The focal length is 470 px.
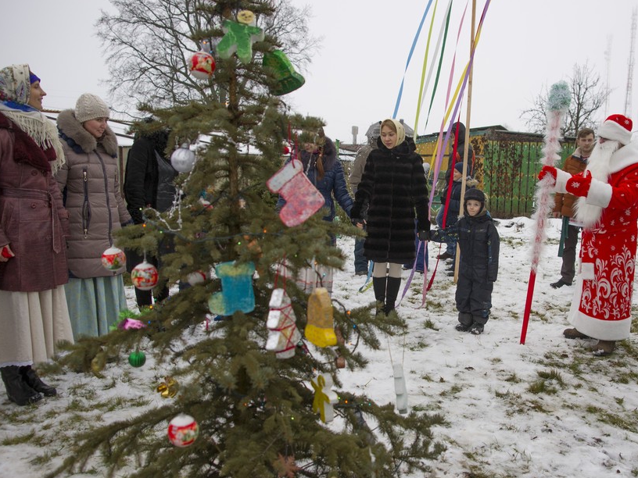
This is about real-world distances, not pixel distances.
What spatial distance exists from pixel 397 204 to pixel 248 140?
106 inches

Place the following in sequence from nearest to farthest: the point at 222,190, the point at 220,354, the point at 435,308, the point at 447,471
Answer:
the point at 220,354
the point at 222,190
the point at 447,471
the point at 435,308

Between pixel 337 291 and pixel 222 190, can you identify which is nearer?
pixel 222 190

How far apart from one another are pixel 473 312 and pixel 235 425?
3382mm

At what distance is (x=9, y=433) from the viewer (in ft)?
9.45

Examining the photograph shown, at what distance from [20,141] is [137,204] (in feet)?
3.48

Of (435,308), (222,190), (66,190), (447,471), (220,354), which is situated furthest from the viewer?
(435,308)

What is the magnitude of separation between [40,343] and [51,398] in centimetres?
44

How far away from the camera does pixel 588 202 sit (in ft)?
12.2

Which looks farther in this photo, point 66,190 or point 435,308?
point 435,308

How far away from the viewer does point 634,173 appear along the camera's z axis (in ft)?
12.0

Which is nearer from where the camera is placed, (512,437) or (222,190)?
(222,190)

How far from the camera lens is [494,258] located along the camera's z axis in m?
4.51

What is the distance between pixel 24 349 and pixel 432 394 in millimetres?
2715

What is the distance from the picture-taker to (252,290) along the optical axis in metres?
1.76

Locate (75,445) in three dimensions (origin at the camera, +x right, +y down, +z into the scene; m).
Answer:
(-0.92, 0.78, 1.83)

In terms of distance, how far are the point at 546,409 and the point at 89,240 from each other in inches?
134

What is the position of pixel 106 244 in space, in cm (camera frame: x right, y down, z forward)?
(-158, 4, 358)

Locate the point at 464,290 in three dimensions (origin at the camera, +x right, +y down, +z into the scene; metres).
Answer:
(1.48, 0.52, 4.78)

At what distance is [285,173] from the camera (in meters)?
1.74

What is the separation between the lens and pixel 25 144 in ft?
9.75

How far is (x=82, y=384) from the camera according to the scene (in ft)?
11.6

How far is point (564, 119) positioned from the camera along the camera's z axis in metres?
3.95
